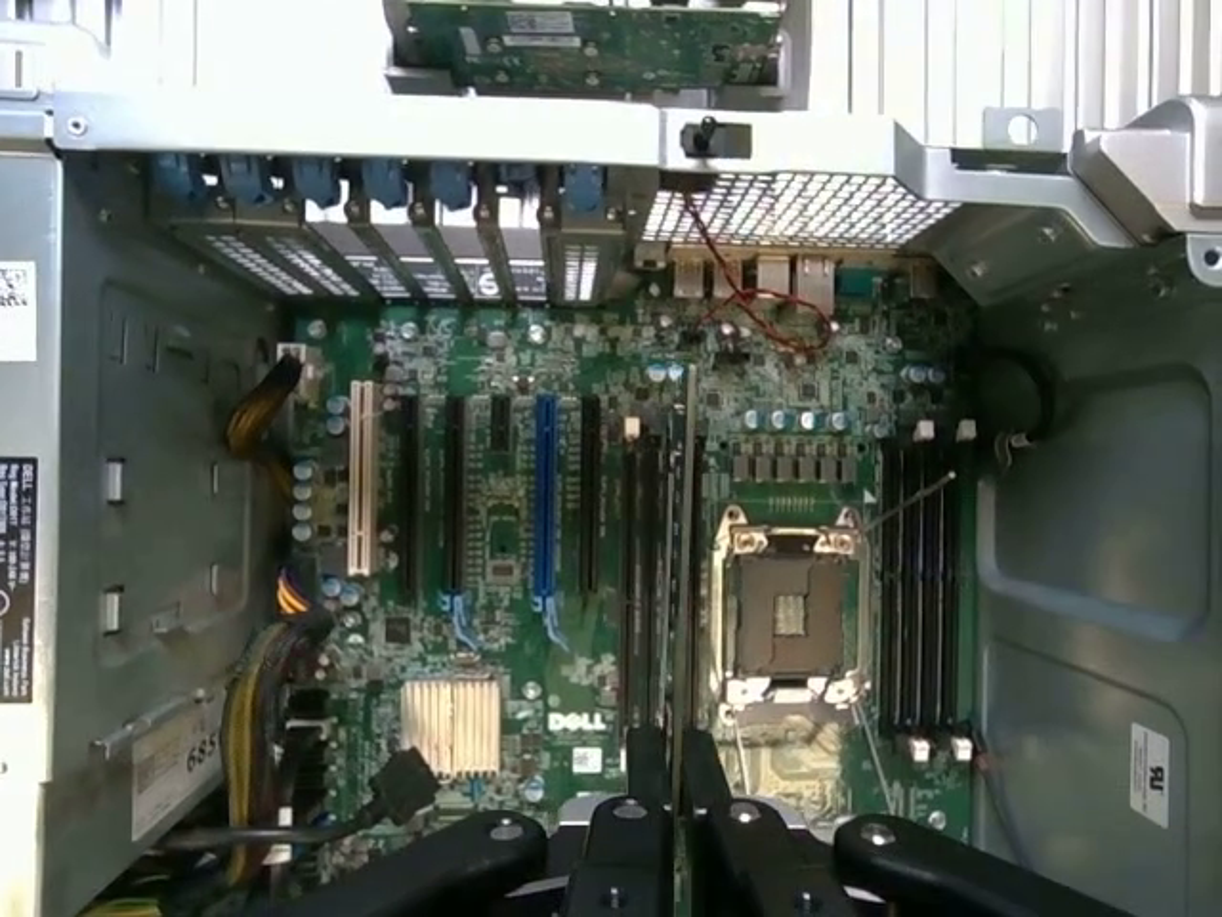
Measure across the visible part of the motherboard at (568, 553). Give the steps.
Physical size ~ 31.1 cm
Edge pixels: (292, 558), (964, 547)
Size in pixels = sqrt((964 - 292)**2 + (558 - 547)**2) = 672 px
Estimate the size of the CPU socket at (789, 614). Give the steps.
Physical size ~ 8.3 cm
Edge pixels: (789, 526), (789, 703)
Size in pixels = 703 - 526 = 177 px
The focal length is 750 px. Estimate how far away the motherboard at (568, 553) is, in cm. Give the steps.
Distance from the camera = focal length * physical size / size in pixels = 750 * 31.1 / 672 = 34.7 cm
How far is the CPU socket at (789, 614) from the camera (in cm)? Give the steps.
Distance from the camera = focal length * physical size / size in pixels = 750 * 8.3 / 177 = 35.2 cm
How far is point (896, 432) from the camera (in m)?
0.359
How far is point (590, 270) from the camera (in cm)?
28.8
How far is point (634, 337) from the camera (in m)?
0.355
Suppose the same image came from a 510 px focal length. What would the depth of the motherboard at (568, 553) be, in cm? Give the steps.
Distance from the camera = focal length * physical size / size in pixels = 510 * 31.1 / 672 = 23.6 cm
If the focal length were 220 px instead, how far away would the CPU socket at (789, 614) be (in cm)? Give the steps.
Distance from the camera = focal length * physical size / size in pixels = 220 * 8.3 / 177 = 10.3 cm
